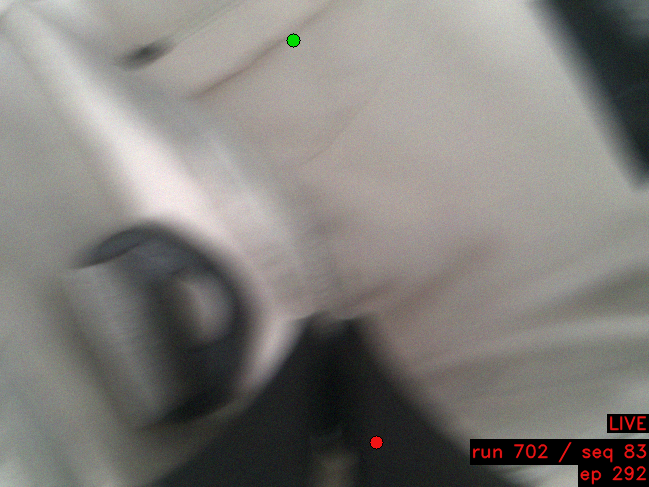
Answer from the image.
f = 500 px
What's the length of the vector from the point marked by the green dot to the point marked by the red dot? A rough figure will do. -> 28 cm.
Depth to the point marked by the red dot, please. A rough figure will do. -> 7 cm.
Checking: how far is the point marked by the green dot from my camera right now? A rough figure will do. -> 31 cm.
